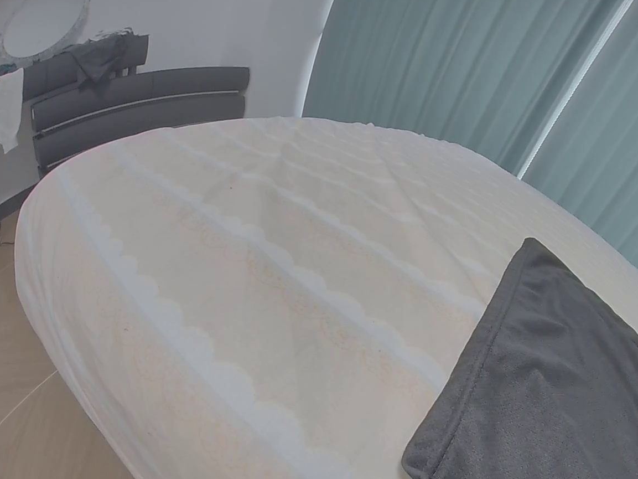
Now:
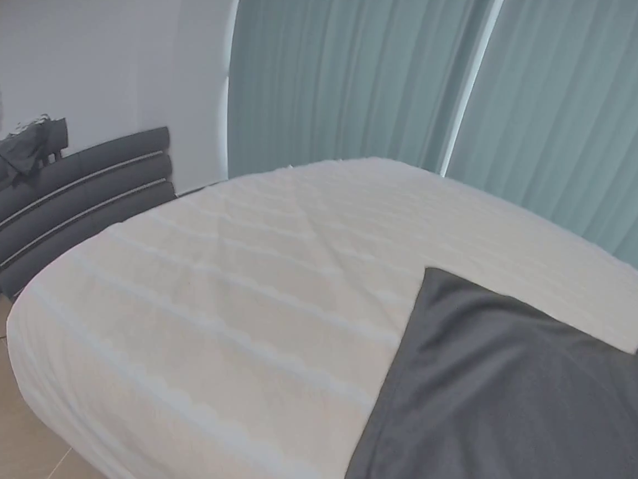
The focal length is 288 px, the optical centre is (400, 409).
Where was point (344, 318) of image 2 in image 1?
[420, 271]
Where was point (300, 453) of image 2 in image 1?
[332, 438]
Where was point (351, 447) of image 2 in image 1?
[413, 447]
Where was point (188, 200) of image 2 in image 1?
[255, 122]
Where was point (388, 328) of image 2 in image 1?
[473, 299]
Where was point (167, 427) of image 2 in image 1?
[138, 349]
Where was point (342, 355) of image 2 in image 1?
[414, 313]
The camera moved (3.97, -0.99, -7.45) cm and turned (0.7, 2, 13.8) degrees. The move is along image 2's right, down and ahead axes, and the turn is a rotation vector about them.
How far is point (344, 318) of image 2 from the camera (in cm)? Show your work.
In image 1: (420, 271)
Lens distortion: too large to triangulate
Estimated depth ~ 28.3 cm
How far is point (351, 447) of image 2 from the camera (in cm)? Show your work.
In image 1: (413, 447)
Lens distortion: small
With the camera's turn undone = (413, 447) rotated by (-0.7, -2, -13.8) degrees = (412, 447)
Shift in x = 412 - 351 = 61 px
Pixels from centre = 412 - 400 = 12 px
Depth = (focal length * move right - pixels from centre * move ahead) / shift = (288 * 3.97 - 12 * (-7.45)) / 61 = (1143.36 - (-89.4)) / 61 = 1232.76 / 61 = 20.2 cm
